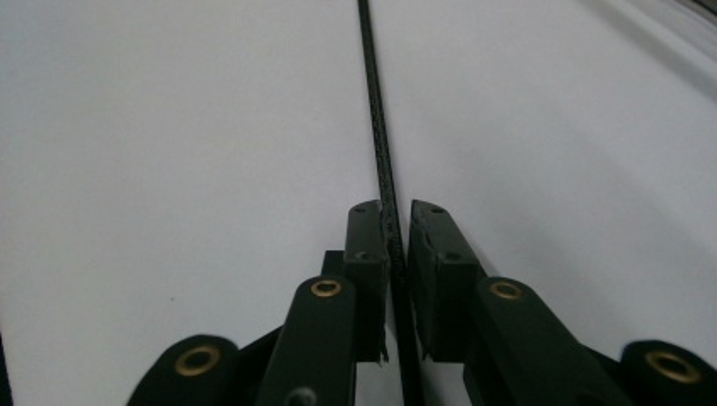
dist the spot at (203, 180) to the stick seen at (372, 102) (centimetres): 7
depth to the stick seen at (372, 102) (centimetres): 14
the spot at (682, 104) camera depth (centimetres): 13
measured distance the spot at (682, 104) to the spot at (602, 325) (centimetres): 9
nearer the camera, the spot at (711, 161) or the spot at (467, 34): spot at (711, 161)
